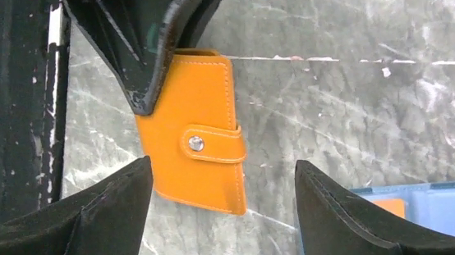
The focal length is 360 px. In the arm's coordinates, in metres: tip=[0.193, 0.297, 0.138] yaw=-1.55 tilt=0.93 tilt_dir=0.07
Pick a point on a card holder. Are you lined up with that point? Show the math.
Card holder: at (190, 135)
Going straight down, the gripper lands at: (232, 161)
Gap right in the image ~ -0.024 m
Gap up in the image ~ 0.014 m
Image right, in the arm's axes = (cos(yaw), sin(yaw)) = (cos(-1.55), sin(-1.55)) = (0.021, -1.000)
Image up, in the arm's axes = (-sin(yaw), cos(yaw)) = (1.000, 0.021)
Move = gap right * image right + gap up * image up = -0.024 * (0.021, -1.000) + 0.014 * (1.000, 0.021) = (0.013, 0.024) m
Goal = tip + move = (0.193, 0.297) + (0.013, 0.024) = (0.206, 0.321) m
Length of the move = sqrt(0.013**2 + 0.024**2) = 0.027 m
Lined up (within 0.02 m)? 0.027 >= 0.02, so no
